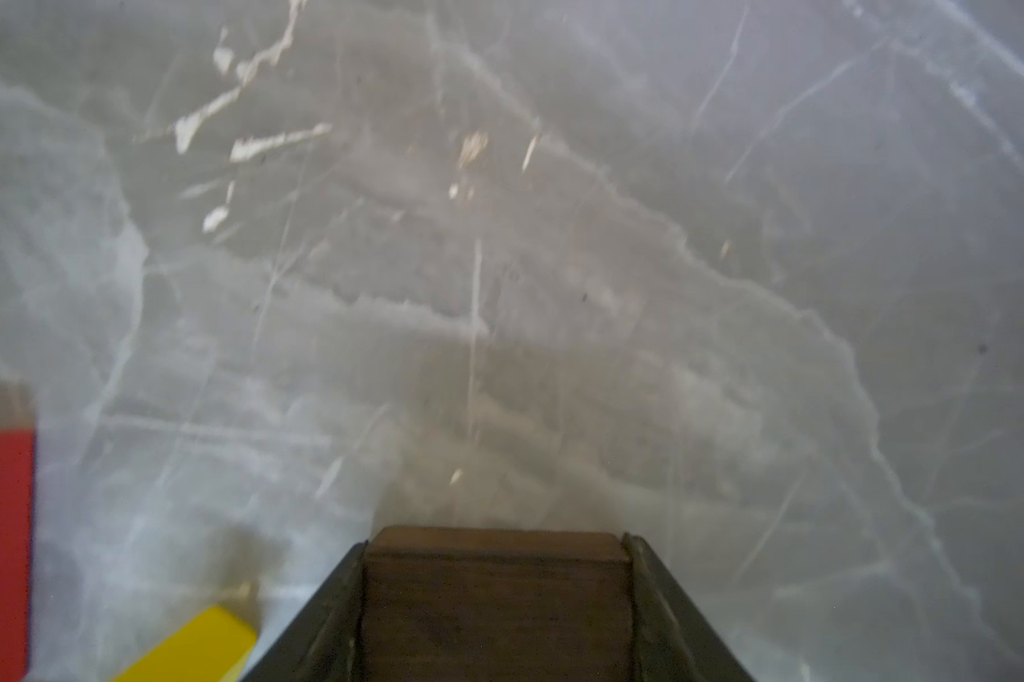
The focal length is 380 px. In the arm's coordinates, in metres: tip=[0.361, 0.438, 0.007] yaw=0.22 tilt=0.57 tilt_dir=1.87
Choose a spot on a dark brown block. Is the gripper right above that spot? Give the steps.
Dark brown block: pixel (496, 602)
Spot straight below the gripper: (491, 561)
Gap right in the picture ≈ 0.002 m
Gap up in the picture ≈ 0.001 m
Picture right, in the arm's axes = (cos(yaw), sin(yaw)) = (cos(0.22), sin(0.22)) = (0.976, 0.218)
Picture up, in the arm's axes = (-sin(yaw), cos(yaw)) = (-0.218, 0.976)
Move = gap right * picture right + gap up * picture up = 0.002 * (0.976, 0.218) + 0.001 * (-0.218, 0.976) = (0.002, 0.001) m
Goal = tip + move = (0.361, 0.438) + (0.002, 0.001) = (0.363, 0.439) m
Length of the move = sqrt(0.002^2 + 0.001^2) = 0.002 m
Lined up (within 0.02 m)? 0.002 < 0.02, so yes
